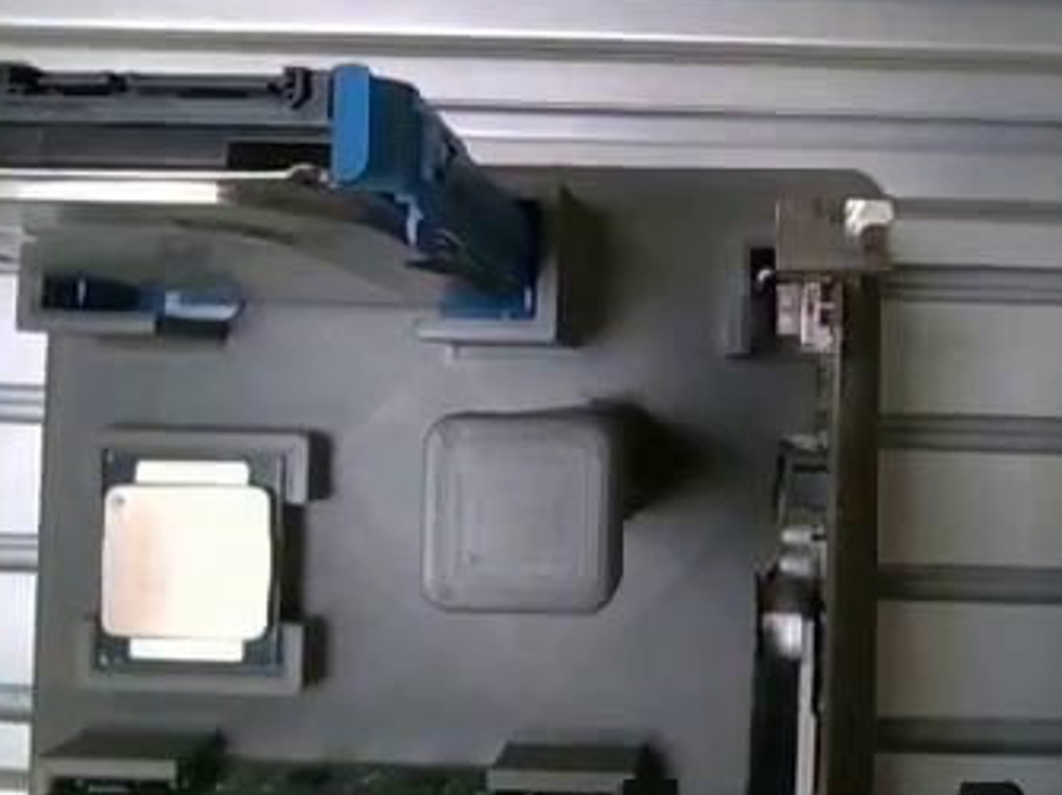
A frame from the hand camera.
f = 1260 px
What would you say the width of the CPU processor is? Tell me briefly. It's about 45 millimetres across.
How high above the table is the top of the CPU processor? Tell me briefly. It reaches 23 millimetres.
